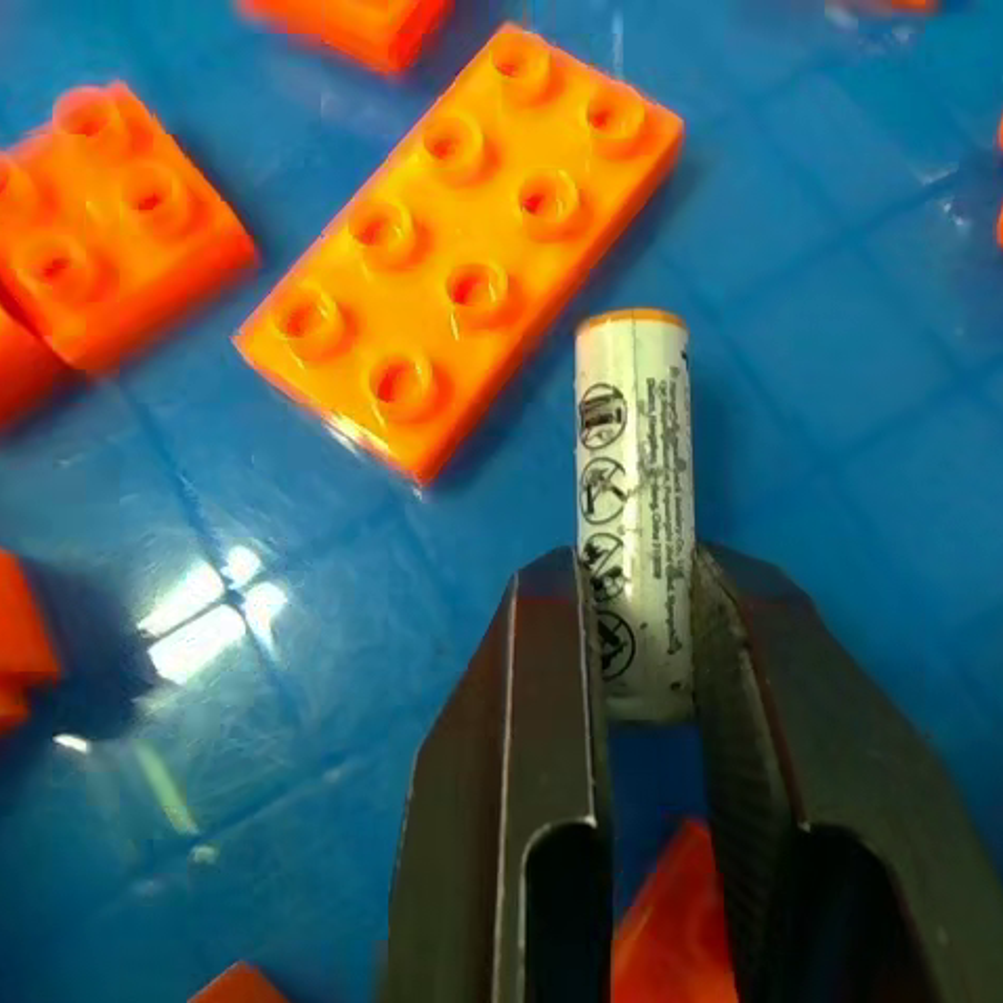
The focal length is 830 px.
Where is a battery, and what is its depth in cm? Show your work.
Position in the image: (630, 506)
Endpoints: (634, 311), (634, 720)
Apparent size = 720 - 311 = 409 px
True size ≈ 4.9 cm
Distance = focal length × true size / apparent size = 830 × 4.9 / 409 = 9.9 cm
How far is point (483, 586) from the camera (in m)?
0.111
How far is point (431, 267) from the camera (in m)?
0.111
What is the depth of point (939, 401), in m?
0.120
